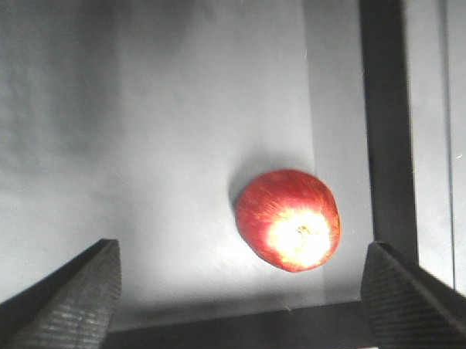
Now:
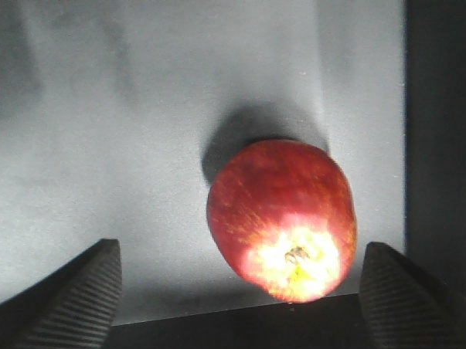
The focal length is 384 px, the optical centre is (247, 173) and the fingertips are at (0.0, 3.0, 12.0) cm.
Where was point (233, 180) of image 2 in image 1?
[257, 188]
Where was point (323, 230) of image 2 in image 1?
[319, 213]
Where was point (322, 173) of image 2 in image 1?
[316, 184]
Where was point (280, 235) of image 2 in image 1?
[292, 215]
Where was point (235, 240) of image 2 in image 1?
[261, 222]
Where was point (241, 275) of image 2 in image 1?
[264, 247]
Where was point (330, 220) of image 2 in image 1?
[323, 208]
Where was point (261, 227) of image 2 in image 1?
[280, 210]
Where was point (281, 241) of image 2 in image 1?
[292, 220]
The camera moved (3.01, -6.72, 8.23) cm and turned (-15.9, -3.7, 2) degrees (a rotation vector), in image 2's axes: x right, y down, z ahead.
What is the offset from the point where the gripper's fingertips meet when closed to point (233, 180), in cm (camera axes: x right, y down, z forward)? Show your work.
In image 1: (257, 188)
Lens distortion: small
Without the rotation = (257, 188) rotated by (15.9, 3.7, -2) degrees = (281, 79)
Disparity in y = 79 - 180 = -101 px
Pixels from centre = 79 - 173 = -94 px
Depth = (focal length * move down - pixels from centre * move ahead) / disparity = (384 * (-6.72) - (-94) * 8.23) / (-101) = (-2580.48 - (-773.62)) / (-101) = -1806.86 / (-101) = 17.9 cm
Right of the camera = (x - centre x) * depth / focal length = (233 - 247) * 17.9 / 384 = -0.7 cm
Down from the camera = (y - centre y) * depth / focal length = (180 - 173) * 17.9 / 384 = 0.3 cm
From the fingertips = (right, down, depth) - fingertips = (-0.7, 0.3, 17.9) - (0.0, 3.0, 12.0) = (-0.7, -2.7, 5.9) cm
Between the fingers? no
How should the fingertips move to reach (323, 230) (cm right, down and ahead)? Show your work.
In image 1: (319, 213)
Lens distortion: small
Without the rotation = (319, 213) rotated by (15.9, 3.7, -2) degrees = (346, 102)
Disparity in y = 102 - 230 = -128 px
Pixels from centre = 102 - 173 = -71 px
Depth = (focal length * move down - pixels from centre * move ahead) / disparity = (384 * (-6.72) - (-71) * 8.23) / (-128) = (-2580.48 - (-584.33)) / (-128) = -1996.15 / (-128) = 15.6 cm
Right of the camera = (x - centre x) * depth / focal length = (323 - 247) * 15.6 / 384 = 3.1 cm
Down from the camera = (y - centre y) * depth / focal length = (230 - 173) * 15.6 / 384 = 2.3 cm
From the fingertips = (right, down, depth) - fingertips = (3.1, 2.3, 15.6) - (0.0, 3.0, 12.0) = (3.1, -0.7, 3.6) cm
Between the fingers? no
